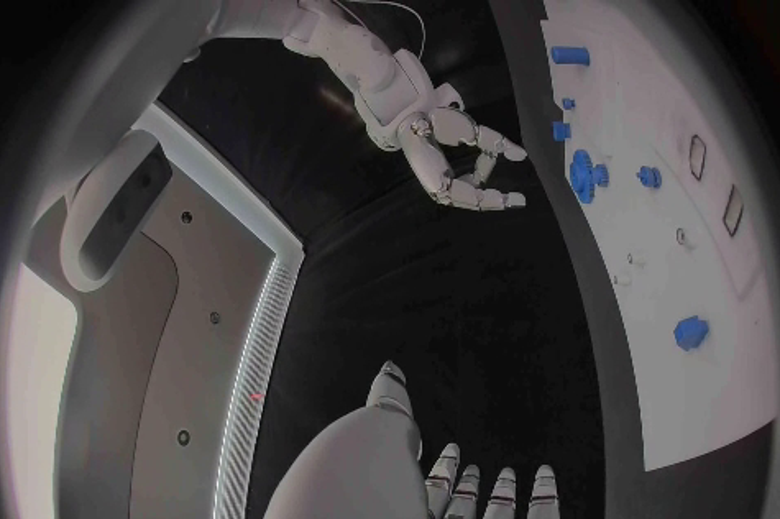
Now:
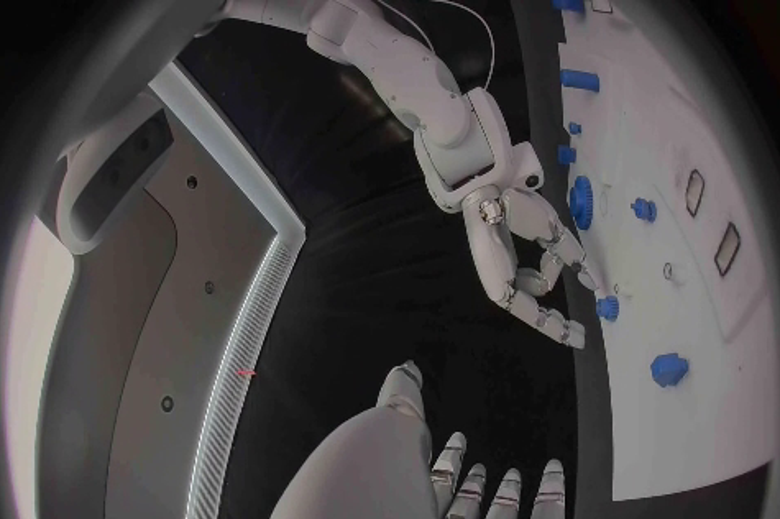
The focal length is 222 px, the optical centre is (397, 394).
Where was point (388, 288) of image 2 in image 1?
[392, 291]
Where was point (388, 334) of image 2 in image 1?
[397, 337]
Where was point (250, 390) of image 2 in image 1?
[264, 413]
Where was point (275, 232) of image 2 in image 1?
[273, 254]
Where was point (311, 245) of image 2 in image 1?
[310, 261]
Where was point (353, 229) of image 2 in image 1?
[351, 238]
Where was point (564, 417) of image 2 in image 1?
[582, 395]
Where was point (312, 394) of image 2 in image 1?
[327, 409]
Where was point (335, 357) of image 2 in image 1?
[347, 368]
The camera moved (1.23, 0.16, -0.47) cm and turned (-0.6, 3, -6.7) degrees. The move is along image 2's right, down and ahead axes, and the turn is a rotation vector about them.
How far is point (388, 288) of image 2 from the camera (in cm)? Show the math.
Same point in image 1: (392, 291)
Lens distortion: too large to triangulate
Depth: about 87.8 cm
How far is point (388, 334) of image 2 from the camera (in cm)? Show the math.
Same point in image 1: (397, 337)
Lens distortion: too large to triangulate
Depth: about 79.5 cm
